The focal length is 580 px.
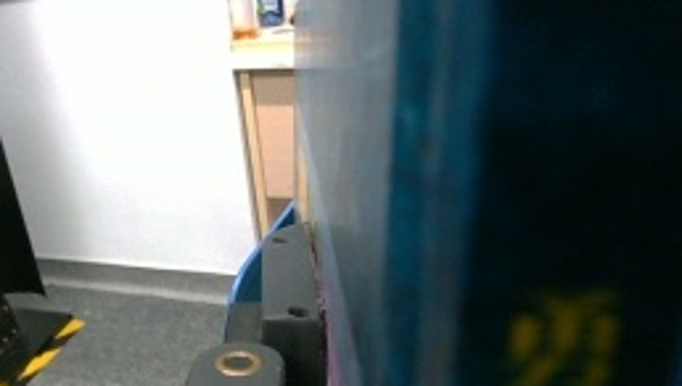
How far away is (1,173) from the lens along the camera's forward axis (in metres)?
1.360

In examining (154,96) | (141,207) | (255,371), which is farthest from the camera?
(141,207)

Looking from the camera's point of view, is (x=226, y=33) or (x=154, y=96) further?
(x=154, y=96)

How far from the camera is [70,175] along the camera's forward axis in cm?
161.5

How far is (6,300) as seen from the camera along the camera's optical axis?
1.492 meters

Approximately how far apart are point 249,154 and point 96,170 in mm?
479

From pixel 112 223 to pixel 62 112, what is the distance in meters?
0.354

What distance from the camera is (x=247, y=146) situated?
147.1cm

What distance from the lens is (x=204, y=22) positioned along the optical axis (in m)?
1.350

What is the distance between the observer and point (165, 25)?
1367 millimetres

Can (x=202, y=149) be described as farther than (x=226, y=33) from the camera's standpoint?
Yes

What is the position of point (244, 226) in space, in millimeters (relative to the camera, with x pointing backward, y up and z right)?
(-1582, -93, -272)

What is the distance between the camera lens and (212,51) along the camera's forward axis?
4.520 ft

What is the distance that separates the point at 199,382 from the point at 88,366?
1.552 meters

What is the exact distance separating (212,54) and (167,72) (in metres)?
0.133

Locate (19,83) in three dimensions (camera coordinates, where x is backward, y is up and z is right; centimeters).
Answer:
(-150.3, 30.2, -87.8)

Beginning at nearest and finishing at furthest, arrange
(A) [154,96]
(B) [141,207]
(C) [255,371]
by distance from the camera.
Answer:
1. (C) [255,371]
2. (A) [154,96]
3. (B) [141,207]

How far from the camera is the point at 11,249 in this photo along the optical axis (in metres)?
1.445

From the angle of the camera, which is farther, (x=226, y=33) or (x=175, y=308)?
(x=175, y=308)

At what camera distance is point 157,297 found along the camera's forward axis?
1689mm

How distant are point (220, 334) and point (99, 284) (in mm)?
524

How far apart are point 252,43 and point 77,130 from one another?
57.4cm

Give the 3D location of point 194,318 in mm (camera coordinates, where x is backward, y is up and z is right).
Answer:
(-1589, -360, -422)
